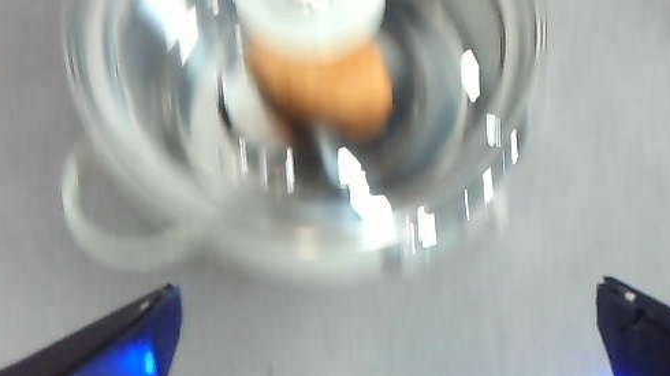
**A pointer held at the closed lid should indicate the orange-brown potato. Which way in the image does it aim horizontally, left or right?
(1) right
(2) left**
2

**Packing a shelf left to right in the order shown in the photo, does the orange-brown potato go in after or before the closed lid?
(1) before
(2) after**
1

